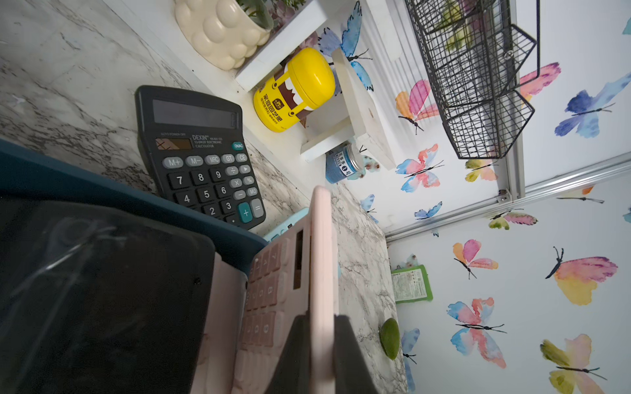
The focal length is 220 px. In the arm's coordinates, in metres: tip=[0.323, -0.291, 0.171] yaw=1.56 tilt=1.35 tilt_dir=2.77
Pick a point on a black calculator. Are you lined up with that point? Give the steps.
Black calculator: pixel (191, 145)
Where the gripper would land, going straight down: (224, 340)
Offset right in the image ≈ -0.041 m
Offset up in the image ≈ 0.161 m
Image right, in the arm's axes = (cos(yaw), sin(yaw)) = (cos(1.56), sin(1.56)) = (0.011, 1.000)
Image up, in the arm's axes = (-sin(yaw), cos(yaw)) = (-1.000, 0.011)
Move = offset right × image right + offset up × image up = -0.041 × (0.011, 1.000) + 0.161 × (-1.000, 0.011) = (-0.161, -0.039) m
Target = tip + move = (0.323, -0.291) + (-0.161, -0.039) = (0.162, -0.330) m
Distance to move = √((-0.161)² + (-0.039)²) = 0.166 m
Lined up (within 0.02 m)? 0.166 ≥ 0.02, so no
